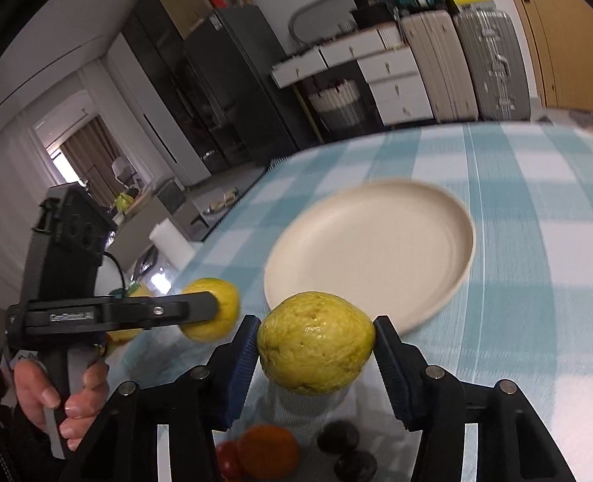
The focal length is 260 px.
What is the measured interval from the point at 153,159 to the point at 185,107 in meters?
1.029

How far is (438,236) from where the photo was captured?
0.685ft

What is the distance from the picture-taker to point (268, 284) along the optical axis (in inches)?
9.64

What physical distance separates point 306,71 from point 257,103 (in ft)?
1.681

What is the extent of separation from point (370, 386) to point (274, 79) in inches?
78.88

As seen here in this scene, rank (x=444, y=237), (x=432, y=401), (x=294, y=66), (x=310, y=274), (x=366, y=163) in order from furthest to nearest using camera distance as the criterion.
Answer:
(x=294, y=66), (x=366, y=163), (x=310, y=274), (x=444, y=237), (x=432, y=401)

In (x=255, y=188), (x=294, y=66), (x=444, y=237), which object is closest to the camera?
(x=444, y=237)

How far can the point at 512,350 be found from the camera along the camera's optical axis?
4.42 inches

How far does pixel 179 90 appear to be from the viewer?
221.6cm

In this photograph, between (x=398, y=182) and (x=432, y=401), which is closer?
(x=432, y=401)

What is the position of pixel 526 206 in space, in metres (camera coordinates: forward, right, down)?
(0.182, 0.228, -0.040)

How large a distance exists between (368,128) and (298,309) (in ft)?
6.248

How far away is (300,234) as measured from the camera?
0.293m

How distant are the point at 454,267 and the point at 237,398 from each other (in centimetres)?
18.0

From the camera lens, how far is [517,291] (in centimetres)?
13.8

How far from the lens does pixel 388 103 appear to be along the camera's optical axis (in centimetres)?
145.0

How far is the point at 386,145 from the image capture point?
1.367ft

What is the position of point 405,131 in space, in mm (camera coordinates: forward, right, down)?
(429, 201, -210)

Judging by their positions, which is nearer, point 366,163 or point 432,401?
point 432,401

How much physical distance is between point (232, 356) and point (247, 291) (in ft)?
0.701

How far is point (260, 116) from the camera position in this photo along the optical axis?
1.947 metres

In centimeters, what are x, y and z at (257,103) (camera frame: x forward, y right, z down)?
(185.8, -32.3, -110.1)

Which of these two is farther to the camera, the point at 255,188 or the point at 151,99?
the point at 151,99
